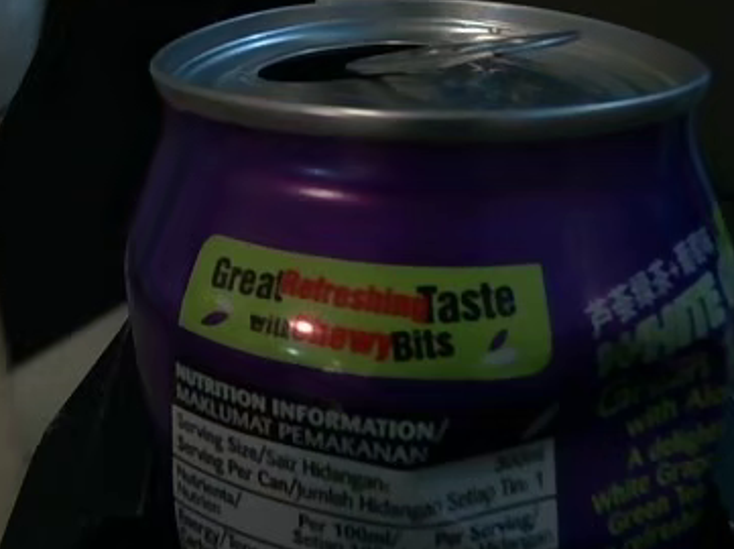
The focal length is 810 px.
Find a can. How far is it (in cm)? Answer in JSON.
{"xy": [434, 291], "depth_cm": 5.5}
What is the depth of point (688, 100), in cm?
6.3
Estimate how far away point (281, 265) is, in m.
0.06
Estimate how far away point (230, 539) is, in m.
0.06
